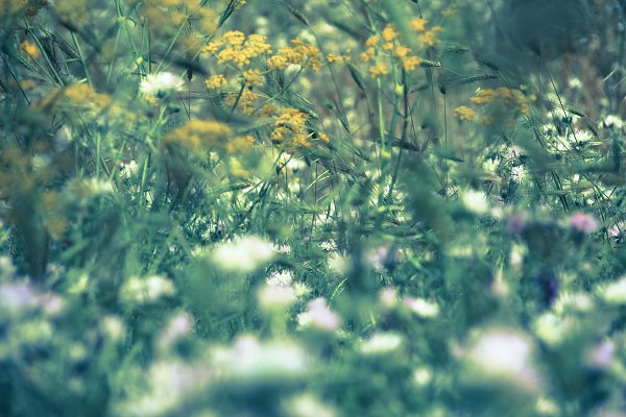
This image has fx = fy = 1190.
Operator: The white wildflower at pixel (505, 357) is how far from the camera (mm)? Use a full sentence.
Robot: The estimated depth of the white wildflower at pixel (505, 357) from the camera is 765 mm.
Operator: Which would the camera see as farther away: the blurred flower in foreground at pixel (260, 360) or the clump of yellow flowers at pixel (396, 48)? Use a full sentence.
Robot: Given the blurred flower in foreground at pixel (260, 360) and the clump of yellow flowers at pixel (396, 48), the farther one from the lens is the clump of yellow flowers.
Operator: What is the depth value of the yellow flower cluster at pixel (198, 135) (mm)? Use a full sentence.
Robot: Along the camera's viewing axis, the yellow flower cluster at pixel (198, 135) is 1111 mm out.
Operator: The surface at (548, 140) — depth (mm)? Use a full sentence.
Robot: From the look of it, the surface at (548, 140) is 1351 mm from the camera.
Operator: how far away is the yellow flower cluster at pixel (198, 135) from the white wildflower at pixel (505, 357)
(Unit: mm) Use a full sentence.
Robot: The yellow flower cluster at pixel (198, 135) lies at a distance from the white wildflower at pixel (505, 357) of about 446 mm.
Operator: Is the surface at (24, 62) in front of the surface at (106, 346), as seen from the camera?
Robot: nope
Operator: Depth estimate for the surface at (490, 164), please. (Unit: mm) Use a full sentence.
Robot: The surface at (490, 164) appears at a camera distance of 1361 mm.
